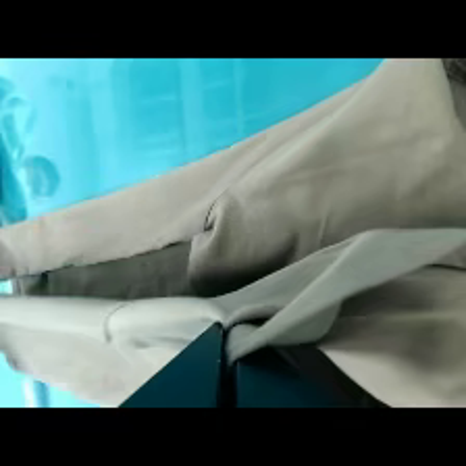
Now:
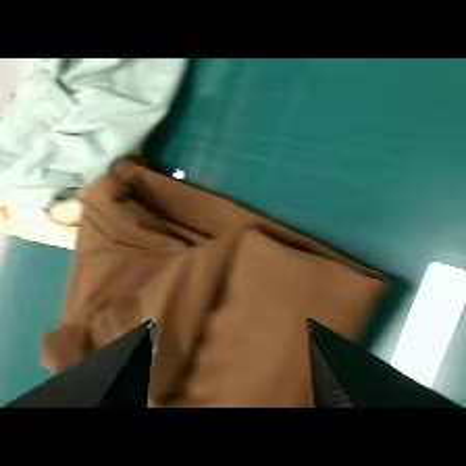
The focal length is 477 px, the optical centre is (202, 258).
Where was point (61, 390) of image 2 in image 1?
on the gripper
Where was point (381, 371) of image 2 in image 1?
on the gripper
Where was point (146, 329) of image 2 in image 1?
on the gripper
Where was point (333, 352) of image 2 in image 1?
on the gripper
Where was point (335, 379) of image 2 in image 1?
on the gripper
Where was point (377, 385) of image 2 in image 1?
on the gripper
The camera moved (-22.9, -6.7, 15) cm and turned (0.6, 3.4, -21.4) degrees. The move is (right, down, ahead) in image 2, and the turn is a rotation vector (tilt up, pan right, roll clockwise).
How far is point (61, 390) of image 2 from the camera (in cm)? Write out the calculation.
Same point in image 1: it moves with the camera, so can't triangulate
Depth by eye ≈ 11.2 cm
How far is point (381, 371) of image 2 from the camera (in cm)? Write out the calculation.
Same point in image 1: it moves with the camera, so can't triangulate
Depth by eye ≈ 12.1 cm
